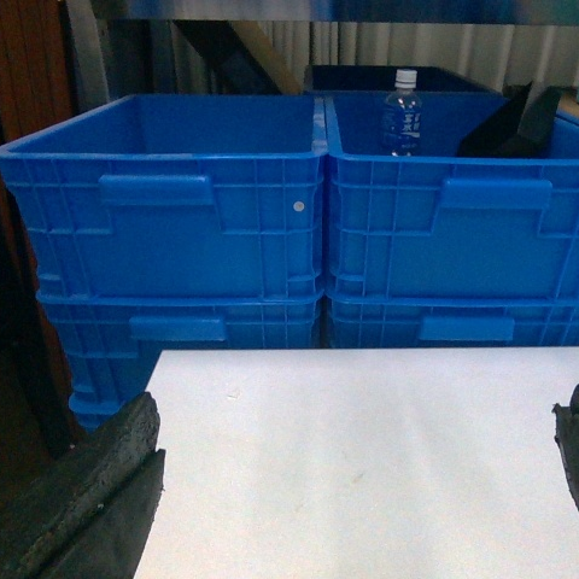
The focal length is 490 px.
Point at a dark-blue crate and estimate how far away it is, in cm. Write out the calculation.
Location: (153, 196)
Endpoints: (13, 194), (321, 198)
Apparent size = sqrt((321 - 13)**2 + (198 - 194)**2) = 308 px
Real size ~ 29.1 cm
Distance = focal length * real size / apparent size = 490 * 29.1 / 308 = 46.3 cm
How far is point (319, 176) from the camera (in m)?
0.46
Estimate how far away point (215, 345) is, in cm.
54.5
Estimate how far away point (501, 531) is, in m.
0.35
